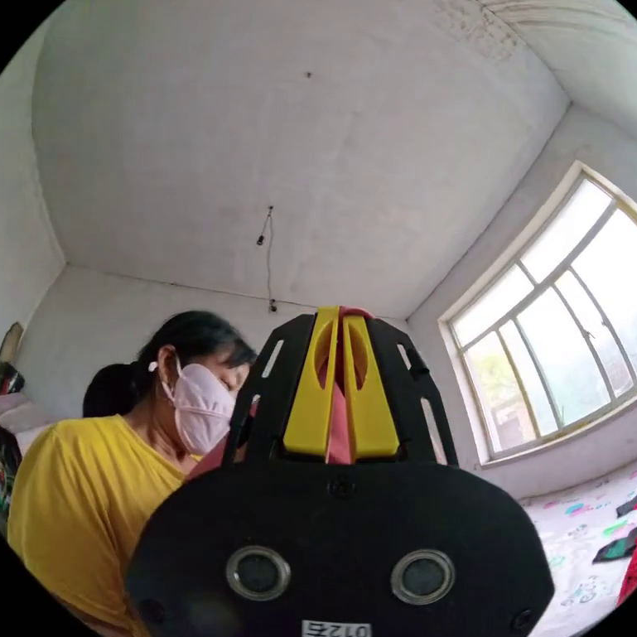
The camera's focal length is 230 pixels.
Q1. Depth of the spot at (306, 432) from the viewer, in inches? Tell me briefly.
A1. It's 2.5 in away.

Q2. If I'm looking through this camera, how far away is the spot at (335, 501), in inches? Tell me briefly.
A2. Estimated at 1.7 in.

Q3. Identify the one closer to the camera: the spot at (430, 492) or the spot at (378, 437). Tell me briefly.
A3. I'd say the spot at (430, 492).

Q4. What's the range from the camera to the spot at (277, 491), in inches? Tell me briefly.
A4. Looks like 1.8 in.

